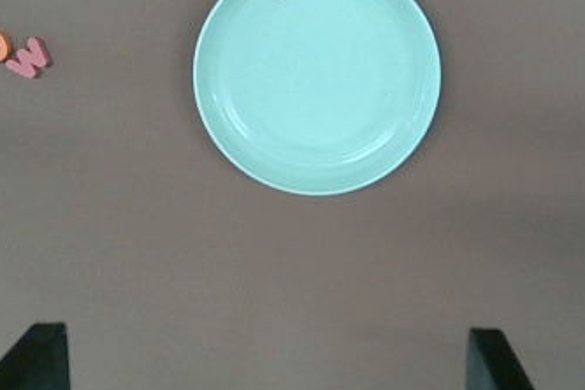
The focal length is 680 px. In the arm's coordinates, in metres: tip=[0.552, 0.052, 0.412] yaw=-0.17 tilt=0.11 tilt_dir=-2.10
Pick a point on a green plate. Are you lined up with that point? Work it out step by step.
Green plate: at (317, 74)
Where the gripper would land: (319, 61)
Error right in the picture ≈ -0.002 m
Error up in the picture ≈ -0.011 m
Picture right, in the arm's axes = (cos(yaw), sin(yaw)) = (cos(-0.17), sin(-0.17)) = (0.986, -0.169)
Picture up, in the arm's axes = (-sin(yaw), cos(yaw)) = (0.169, 0.986)
Move = error right · picture right + error up · picture up = -0.002 · (0.986, -0.169) + (-0.011) · (0.169, 0.986) = (-0.004, -0.011) m
Goal = tip + move = (0.552, 0.052) + (-0.004, -0.011) = (0.548, 0.041) m
Distance to move = √((-0.004)² + (-0.011)²) = 0.012 m
Lined up (within 0.02 m)? 0.012 < 0.02, so yes
